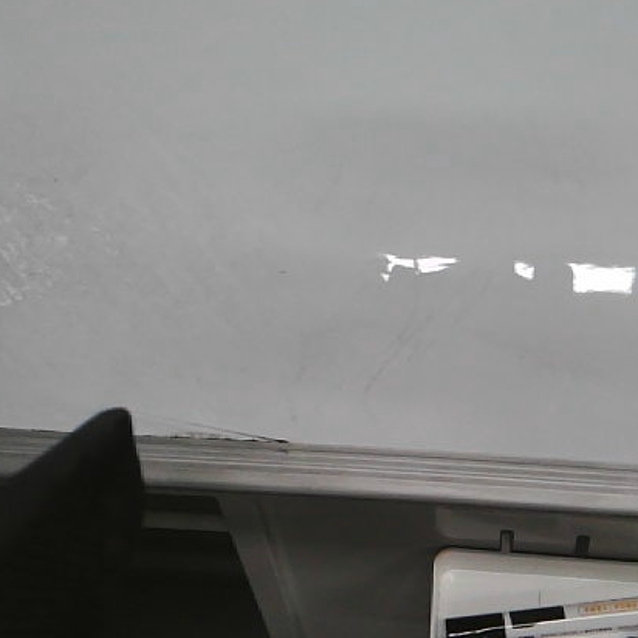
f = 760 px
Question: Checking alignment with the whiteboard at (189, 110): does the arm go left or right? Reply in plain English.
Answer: Looks like left.

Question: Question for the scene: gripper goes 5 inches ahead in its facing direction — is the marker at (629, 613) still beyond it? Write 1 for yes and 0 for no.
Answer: 1

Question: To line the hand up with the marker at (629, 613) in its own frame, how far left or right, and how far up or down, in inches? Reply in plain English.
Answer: Go 4.7 inches to the right and 9.9 inches down.

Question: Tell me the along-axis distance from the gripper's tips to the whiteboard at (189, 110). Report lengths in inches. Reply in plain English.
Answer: 8.1 inches in the pointing direction.

